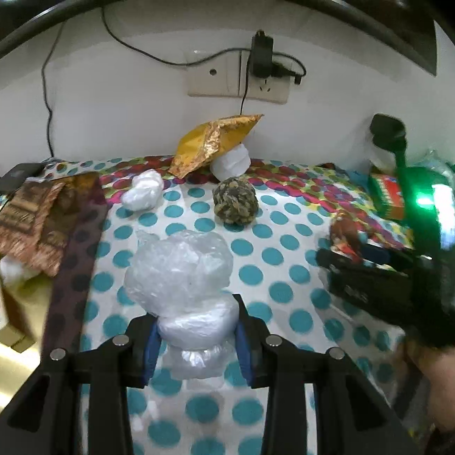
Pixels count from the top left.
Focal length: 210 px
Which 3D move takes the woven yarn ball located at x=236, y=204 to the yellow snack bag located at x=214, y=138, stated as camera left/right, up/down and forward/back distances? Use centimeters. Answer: left 1.9, up 8.8, forward 2.0
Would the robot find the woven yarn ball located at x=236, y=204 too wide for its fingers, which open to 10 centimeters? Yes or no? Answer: No
